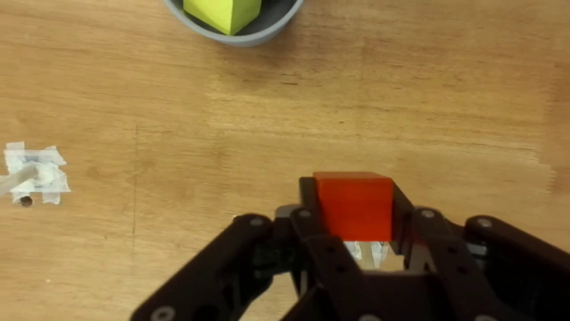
Of pixel (444, 72) and pixel (308, 229), the shallower in depth is pixel (308, 229).
Pixel (548, 213) appears at a camera distance of 10.4 inches.
The camera sees pixel (511, 34) at a depth of 9.4 inches.
The camera is separated from pixel (493, 62) by 9.5 inches.
